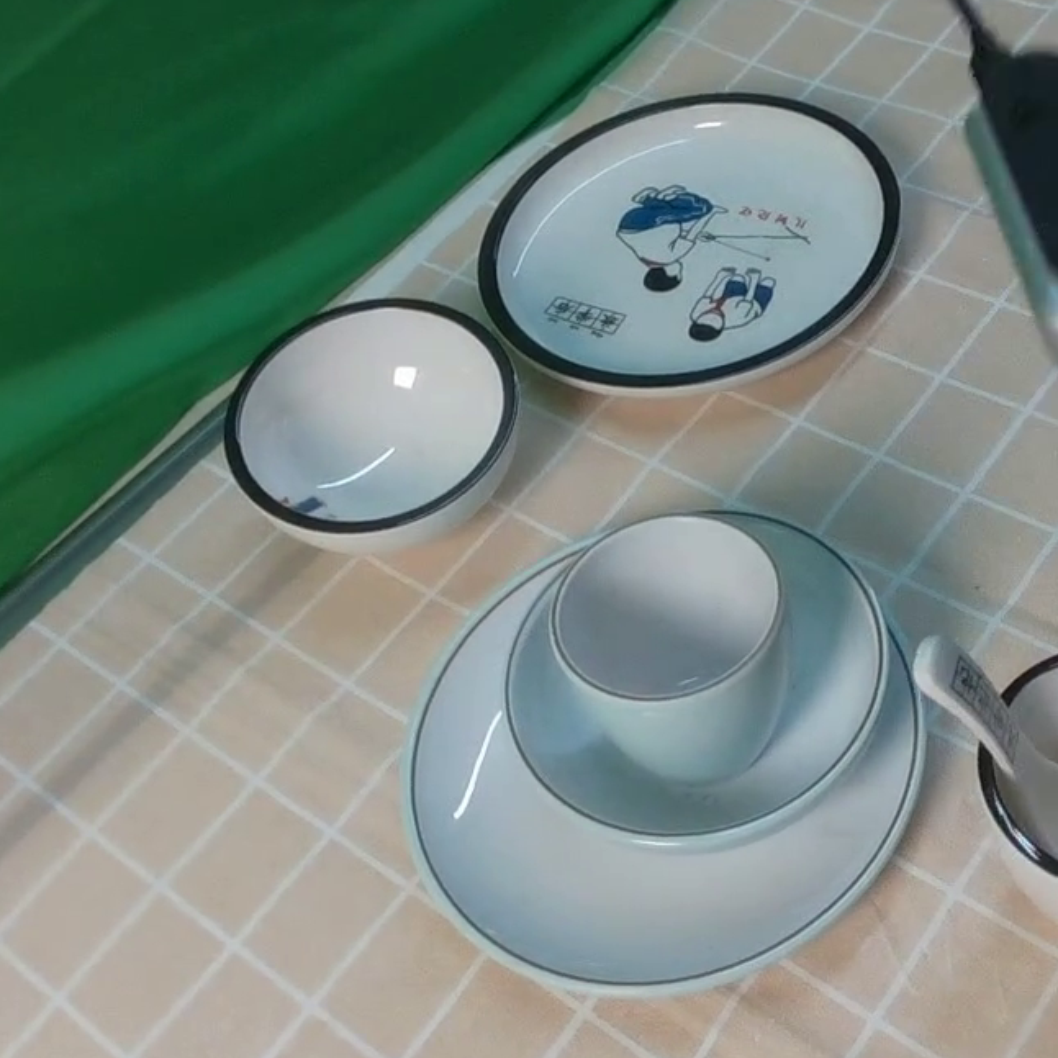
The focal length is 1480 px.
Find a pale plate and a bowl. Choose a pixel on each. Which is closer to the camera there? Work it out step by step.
Pale plate: pixel (688, 249), depth ≈ 67.4 cm
Bowl: pixel (374, 397), depth ≈ 60.2 cm
Compare the depths: 60.2 < 67.4
Closer: bowl
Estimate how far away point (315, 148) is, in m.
0.668
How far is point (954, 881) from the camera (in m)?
0.475
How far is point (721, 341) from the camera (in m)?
0.634
